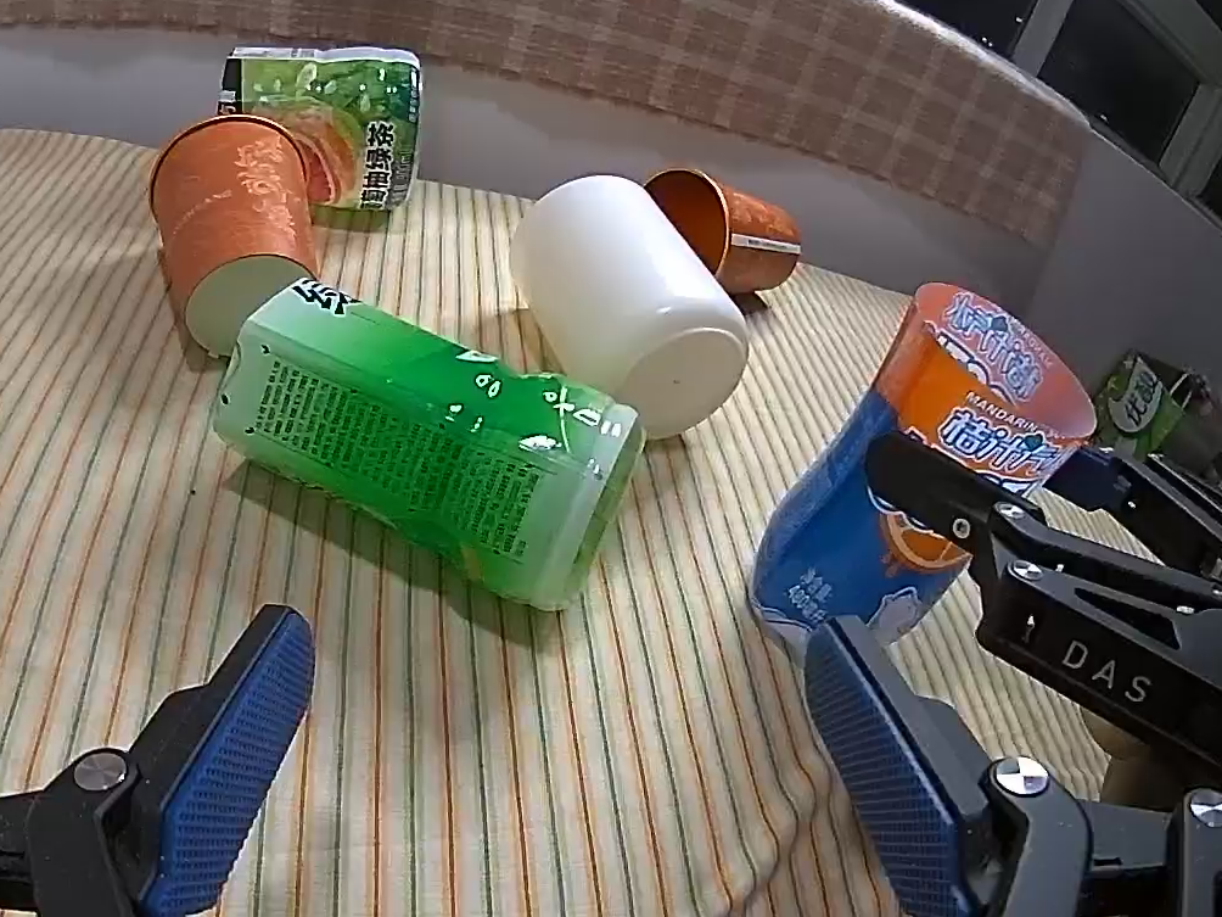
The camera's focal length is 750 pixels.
**Question:** Turn the picture upside down. Is the orange cup at pixel (234,233) now to the left or right of the white cup at pixel (629,318)?
**Answer:** right

**Question:** Which is horizontally closer to the image's right edge, the green tea bottle at pixel (331,123) or the small copper cup at pixel (727,239)?
**Answer:** the small copper cup

**Question:** Which side of the white cup at pixel (629,318), left or right in the camera view, faces away from the green tea bottle at pixel (331,123)?
**Answer:** right

